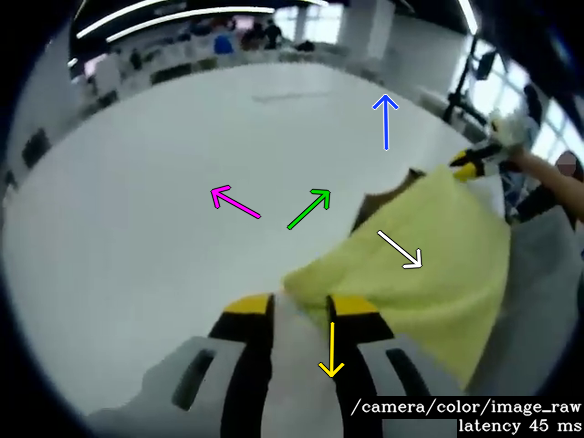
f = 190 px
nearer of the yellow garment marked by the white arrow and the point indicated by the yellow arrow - the point indicated by the yellow arrow
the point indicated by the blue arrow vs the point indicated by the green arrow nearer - the point indicated by the green arrow
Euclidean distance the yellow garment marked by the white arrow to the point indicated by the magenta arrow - 23 centimeters
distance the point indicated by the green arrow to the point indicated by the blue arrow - 68 centimeters
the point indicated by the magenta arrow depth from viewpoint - 19 centimeters
